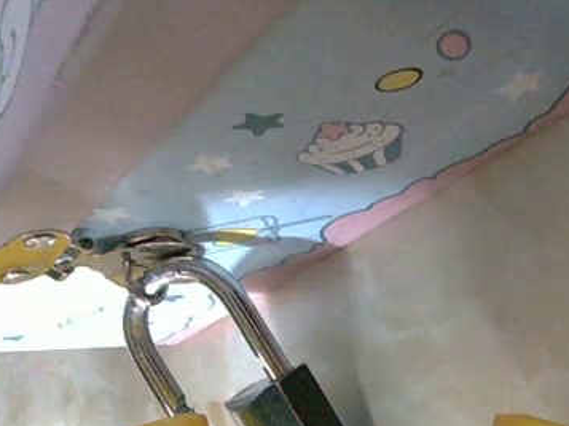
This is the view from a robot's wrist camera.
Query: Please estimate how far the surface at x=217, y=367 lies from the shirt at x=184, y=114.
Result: no shirt in this image
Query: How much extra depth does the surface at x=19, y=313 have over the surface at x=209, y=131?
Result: ~2.5 in
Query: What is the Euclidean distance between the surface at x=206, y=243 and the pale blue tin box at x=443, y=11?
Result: ~2.8 in
